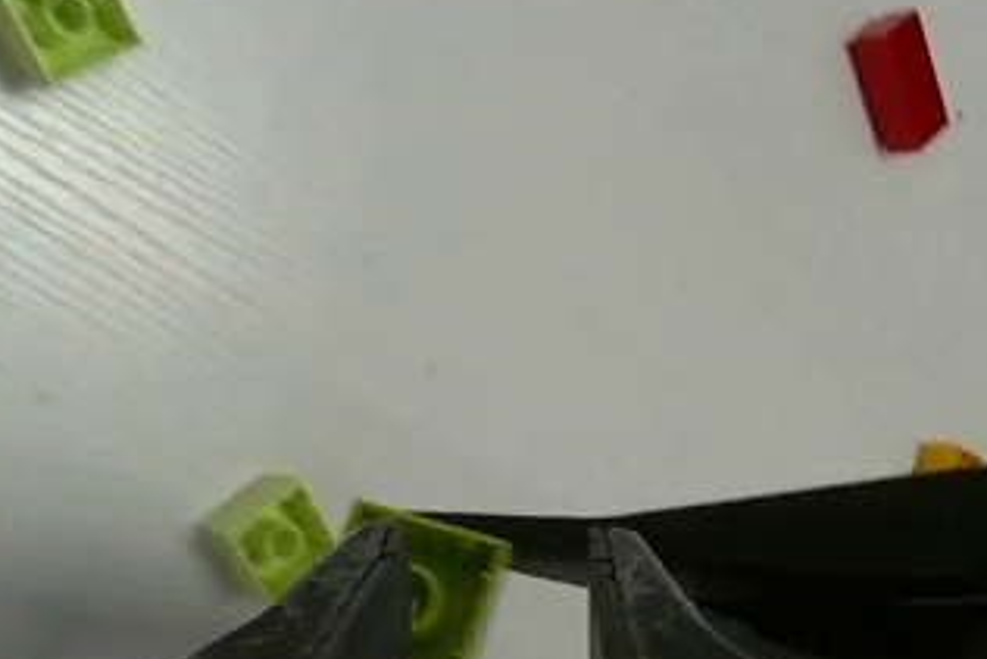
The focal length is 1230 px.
breadth of the red lego (centimetres) = 3.7
the red lego maximum length (centimetres) = 6.7
depth at the lime green brick at pixel (x=267, y=532) (centimetres) = 40.2
depth order the lime-green brick at pixel (x=57, y=17) vs the red lego - farther = red lego
